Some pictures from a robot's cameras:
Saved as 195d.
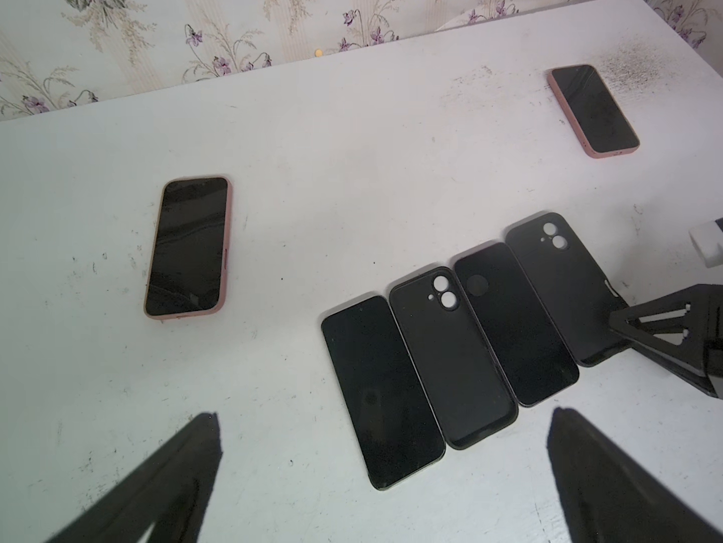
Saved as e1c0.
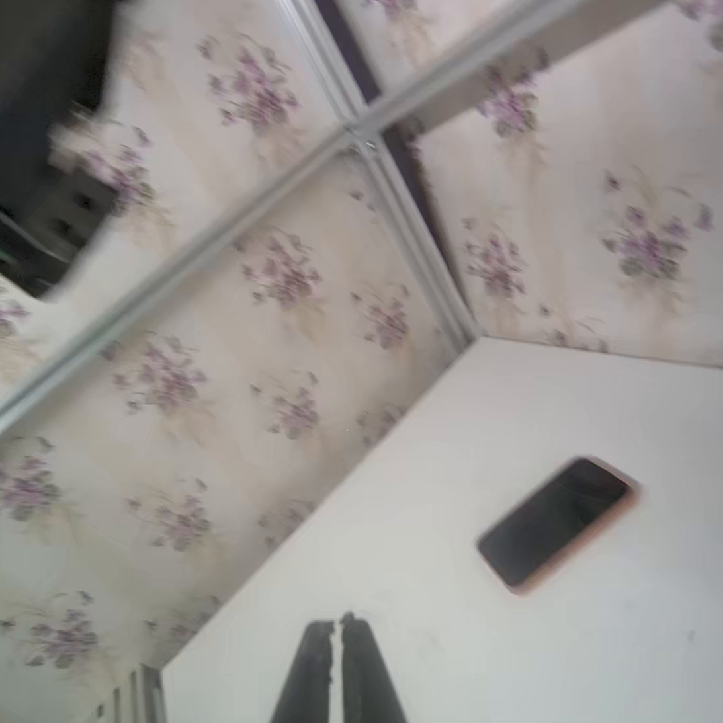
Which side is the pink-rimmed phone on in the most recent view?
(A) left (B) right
(B)
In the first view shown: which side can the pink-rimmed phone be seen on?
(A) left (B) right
(A)
